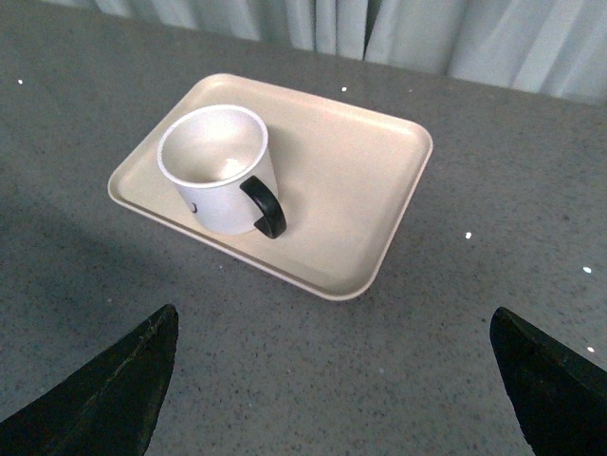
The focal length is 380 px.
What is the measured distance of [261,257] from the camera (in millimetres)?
353

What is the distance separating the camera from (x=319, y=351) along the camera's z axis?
0.996 ft

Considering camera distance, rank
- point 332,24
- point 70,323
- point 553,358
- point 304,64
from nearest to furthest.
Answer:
point 553,358, point 70,323, point 332,24, point 304,64

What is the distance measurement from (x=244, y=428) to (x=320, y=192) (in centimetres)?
22.6

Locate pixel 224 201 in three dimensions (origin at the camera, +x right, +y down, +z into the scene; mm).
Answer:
(-66, -26, 315)

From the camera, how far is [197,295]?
341mm

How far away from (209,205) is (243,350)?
0.124 metres

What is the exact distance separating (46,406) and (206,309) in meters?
0.275

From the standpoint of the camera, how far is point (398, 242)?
350 mm

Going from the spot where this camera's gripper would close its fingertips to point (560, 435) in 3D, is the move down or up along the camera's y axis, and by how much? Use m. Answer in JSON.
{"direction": "down", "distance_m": 0.019}

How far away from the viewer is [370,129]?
1.423 ft

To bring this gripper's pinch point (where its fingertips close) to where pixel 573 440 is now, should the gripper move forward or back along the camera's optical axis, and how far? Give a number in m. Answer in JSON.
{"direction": "back", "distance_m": 0.027}

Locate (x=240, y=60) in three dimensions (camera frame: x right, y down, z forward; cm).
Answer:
(-9.1, -24.7, 54.0)

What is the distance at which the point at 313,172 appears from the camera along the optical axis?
1.332 feet

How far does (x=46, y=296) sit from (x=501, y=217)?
0.438m

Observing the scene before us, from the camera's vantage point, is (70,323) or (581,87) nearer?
(70,323)

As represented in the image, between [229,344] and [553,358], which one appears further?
[229,344]

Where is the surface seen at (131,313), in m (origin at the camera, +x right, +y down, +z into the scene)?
(-0.155, 0.073, 0.338)

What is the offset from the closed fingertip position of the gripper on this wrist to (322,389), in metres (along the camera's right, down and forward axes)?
(0.007, 0.097, 0.188)

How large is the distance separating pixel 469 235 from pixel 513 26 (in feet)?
0.719

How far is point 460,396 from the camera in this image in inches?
10.83

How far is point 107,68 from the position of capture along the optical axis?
0.561 m

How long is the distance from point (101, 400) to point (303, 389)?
24.2 cm

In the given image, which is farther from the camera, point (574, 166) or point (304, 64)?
point (304, 64)

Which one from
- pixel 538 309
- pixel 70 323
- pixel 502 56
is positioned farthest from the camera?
pixel 502 56

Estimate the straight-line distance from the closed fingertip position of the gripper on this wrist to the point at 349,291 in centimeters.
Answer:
23.1

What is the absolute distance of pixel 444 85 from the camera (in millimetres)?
465
